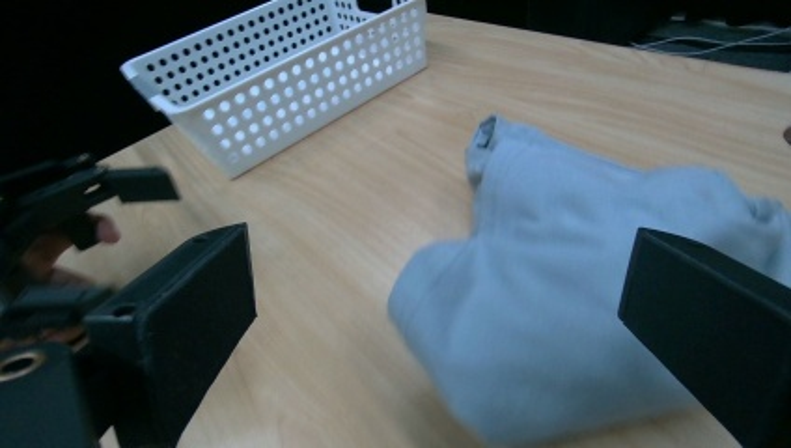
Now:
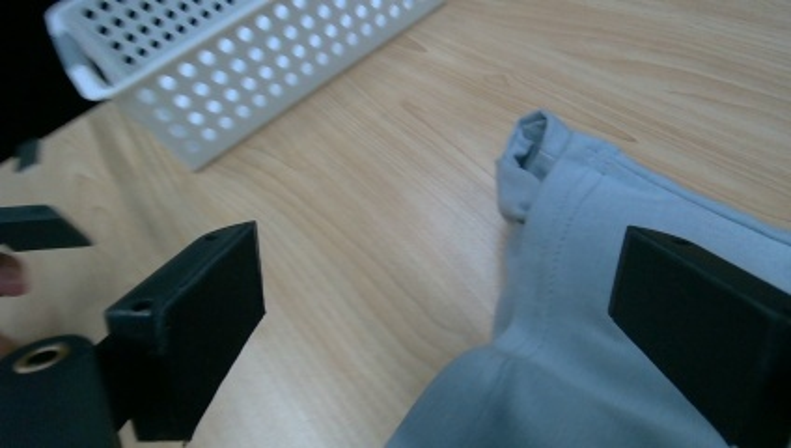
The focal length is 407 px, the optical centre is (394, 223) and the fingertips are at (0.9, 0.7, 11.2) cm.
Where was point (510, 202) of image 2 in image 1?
[473, 167]
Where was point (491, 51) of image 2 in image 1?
[461, 97]
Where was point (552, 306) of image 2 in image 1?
[501, 216]
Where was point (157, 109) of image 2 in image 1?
[214, 125]
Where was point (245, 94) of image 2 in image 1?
[277, 120]
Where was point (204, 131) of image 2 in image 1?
[244, 146]
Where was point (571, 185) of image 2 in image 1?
[509, 151]
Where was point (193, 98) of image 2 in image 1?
[240, 119]
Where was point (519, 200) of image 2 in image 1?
[479, 164]
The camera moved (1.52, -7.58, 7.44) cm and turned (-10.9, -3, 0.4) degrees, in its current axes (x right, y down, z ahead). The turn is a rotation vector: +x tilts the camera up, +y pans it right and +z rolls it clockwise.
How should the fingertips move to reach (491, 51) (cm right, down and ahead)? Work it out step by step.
In image 1: (461, 97)
Lens distortion: small
Corrected for the turn = (461, 97) rotated by (10.9, 3, -0.4) degrees = (488, 3)
Disparity in y = 3 - 51 = -48 px
Pixels from centre = 3 - 223 = -220 px
Depth = (focal length * move down - pixels from centre * move ahead) / disparity = (407 * (-7.58) - (-220) * 7.44) / (-48) = (-3085.06 - (-1636.8)) / (-48) = -1448.26 / (-48) = 30.2 cm
Right of the camera = (x - centre x) * depth / focal length = (491 - 394) * 30.2 / 407 = 7.2 cm
Down from the camera = (y - centre y) * depth / focal length = (51 - 223) * 30.2 / 407 = -12.8 cm
Offset = (right, down, depth) - fingertips = (7.2, -12.8, 30.2) - (0.9, 0.7, 11.2) = (6.3, -13.5, 19.0) cm
Is that point where the fingertips would close? no
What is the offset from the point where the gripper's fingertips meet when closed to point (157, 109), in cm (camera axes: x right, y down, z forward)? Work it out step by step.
In image 1: (214, 125)
Lens distortion: small
Corrected for the turn = (214, 125) rotated by (10.9, 3, -0.4) degrees = (227, 43)
Disparity in x = 227 - 157 = 70 px
Pixels from centre = 227 - 394 = -167 px
Depth = (focal length * move right - pixels from centre * move ahead) / disparity = (407 * 1.52 - (-167) * 7.44) / 70 = (618.64 - (-1242.48)) / 70 = 1861.12 / 70 = 26.6 cm
Right of the camera ≈ -15.7 cm
Down from the camera ≈ -7.5 cm
Offset = (right, down, depth) - fingertips = (-15.7, -7.5, 26.6) - (0.9, 0.7, 11.2) = (-16.6, -8.2, 15.4) cm
Is that point where the fingertips would close? no
